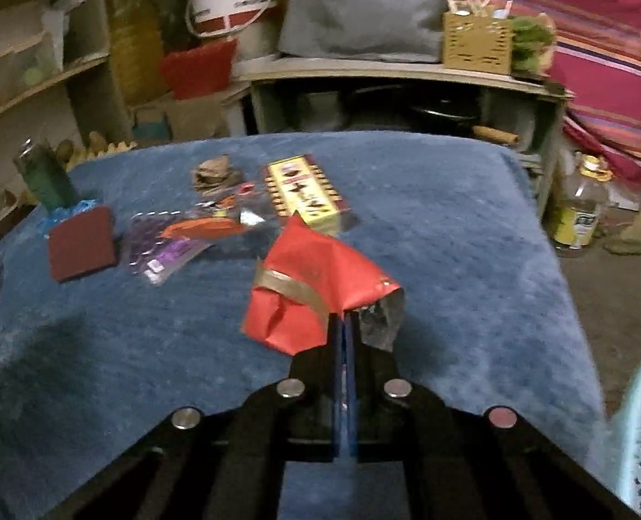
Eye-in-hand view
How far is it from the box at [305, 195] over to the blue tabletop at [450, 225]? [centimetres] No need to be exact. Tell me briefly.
Straight line: 13 cm.

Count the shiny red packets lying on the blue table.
Just one

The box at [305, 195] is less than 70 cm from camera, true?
yes

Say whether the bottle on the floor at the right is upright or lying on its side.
The bottle is standing upright.

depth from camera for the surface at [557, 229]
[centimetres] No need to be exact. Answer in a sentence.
I'd estimate 88 cm.

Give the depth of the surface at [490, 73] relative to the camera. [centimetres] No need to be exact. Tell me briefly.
About 58 cm from the camera.

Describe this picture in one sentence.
A black gripper reaches toward a shiny red packet on a blue-covered table scattered with small items, with cluttered shelves behind.

